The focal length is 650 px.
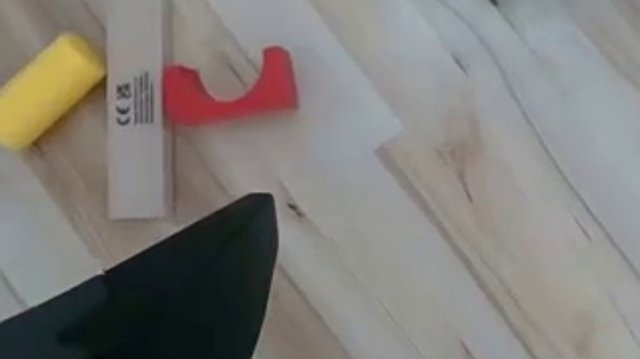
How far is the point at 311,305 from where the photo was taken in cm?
36.3

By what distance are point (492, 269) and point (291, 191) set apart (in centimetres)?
11.6

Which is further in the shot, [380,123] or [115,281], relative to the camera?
[380,123]

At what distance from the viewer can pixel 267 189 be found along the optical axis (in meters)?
0.364

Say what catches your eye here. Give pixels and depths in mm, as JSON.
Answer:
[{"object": "red arch", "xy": [231, 109], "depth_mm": 337}, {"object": "yellow cylinder", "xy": [41, 91], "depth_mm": 353}, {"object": "tan bar", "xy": [137, 107], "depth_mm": 357}]

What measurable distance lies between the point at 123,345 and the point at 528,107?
1.017 feet

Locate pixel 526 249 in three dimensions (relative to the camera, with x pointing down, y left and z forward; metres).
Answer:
(0.038, -0.111, 0.346)

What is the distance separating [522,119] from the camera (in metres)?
0.343

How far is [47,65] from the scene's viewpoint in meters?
0.351

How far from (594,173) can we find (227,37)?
21.4cm

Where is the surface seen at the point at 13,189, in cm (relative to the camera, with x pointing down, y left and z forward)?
(0.4, 16.5, 38.4)

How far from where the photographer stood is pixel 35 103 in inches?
13.95

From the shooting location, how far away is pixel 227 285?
91mm

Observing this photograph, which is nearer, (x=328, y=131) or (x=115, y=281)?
(x=115, y=281)

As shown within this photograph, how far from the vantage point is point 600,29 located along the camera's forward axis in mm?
336

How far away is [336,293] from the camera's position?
0.361 m

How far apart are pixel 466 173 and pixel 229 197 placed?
129mm

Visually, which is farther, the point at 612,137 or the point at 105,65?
the point at 105,65
